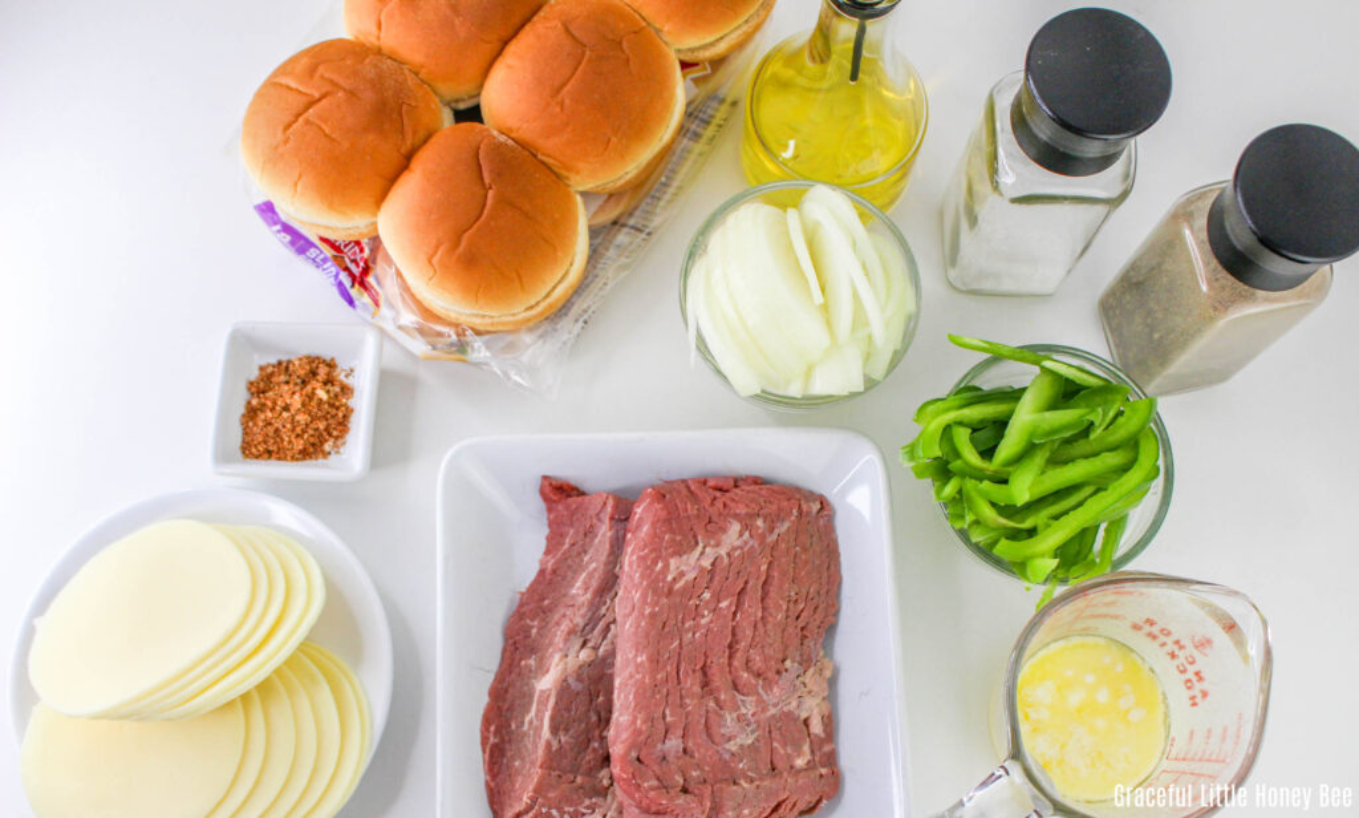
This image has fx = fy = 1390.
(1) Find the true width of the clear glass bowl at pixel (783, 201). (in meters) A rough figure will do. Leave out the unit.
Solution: 0.11
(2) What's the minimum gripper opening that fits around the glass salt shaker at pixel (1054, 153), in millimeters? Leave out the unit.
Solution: 72
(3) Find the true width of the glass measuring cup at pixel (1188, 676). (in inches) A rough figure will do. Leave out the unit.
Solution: 4
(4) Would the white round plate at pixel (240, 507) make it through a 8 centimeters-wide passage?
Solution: no
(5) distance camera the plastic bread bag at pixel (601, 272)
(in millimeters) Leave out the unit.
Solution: 692
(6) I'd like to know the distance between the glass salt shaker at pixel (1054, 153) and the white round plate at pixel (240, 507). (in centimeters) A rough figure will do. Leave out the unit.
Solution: 41
